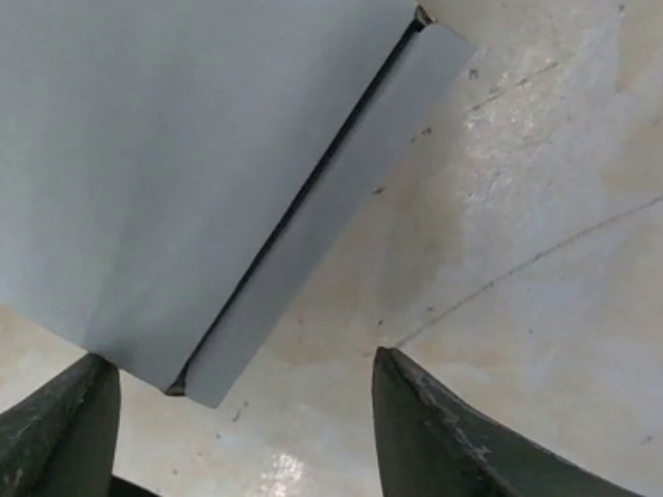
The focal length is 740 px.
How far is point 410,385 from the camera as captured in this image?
4.78 inches

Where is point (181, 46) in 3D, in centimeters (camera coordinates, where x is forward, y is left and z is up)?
(11.4, 2.3, 3.1)

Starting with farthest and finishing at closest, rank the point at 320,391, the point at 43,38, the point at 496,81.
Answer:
the point at 320,391 > the point at 496,81 > the point at 43,38

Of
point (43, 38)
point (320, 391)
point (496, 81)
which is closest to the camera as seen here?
point (43, 38)

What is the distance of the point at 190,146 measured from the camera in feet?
0.390

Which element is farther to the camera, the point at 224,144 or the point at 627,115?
the point at 627,115

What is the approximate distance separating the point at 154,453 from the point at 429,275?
0.256ft

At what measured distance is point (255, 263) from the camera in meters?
0.129

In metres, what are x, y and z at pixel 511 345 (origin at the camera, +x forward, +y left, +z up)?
(0.161, -0.038, -0.021)

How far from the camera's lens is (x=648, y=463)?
0.566 ft

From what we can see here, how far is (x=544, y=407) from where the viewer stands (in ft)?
0.547

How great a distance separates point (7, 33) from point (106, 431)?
7.1 cm

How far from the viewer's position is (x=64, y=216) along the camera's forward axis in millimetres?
122

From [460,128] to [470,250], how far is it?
2.5 cm

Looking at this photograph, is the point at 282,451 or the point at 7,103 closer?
the point at 7,103

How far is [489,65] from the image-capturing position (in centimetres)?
13.8

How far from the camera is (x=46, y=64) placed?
11.4cm

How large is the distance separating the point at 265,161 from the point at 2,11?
4.7 centimetres

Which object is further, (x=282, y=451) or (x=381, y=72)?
(x=282, y=451)

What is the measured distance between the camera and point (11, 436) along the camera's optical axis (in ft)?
0.302

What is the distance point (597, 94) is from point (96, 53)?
8.9 centimetres

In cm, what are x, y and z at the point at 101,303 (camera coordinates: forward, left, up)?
(12.8, 4.1, -1.0)

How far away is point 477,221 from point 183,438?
3.28 inches
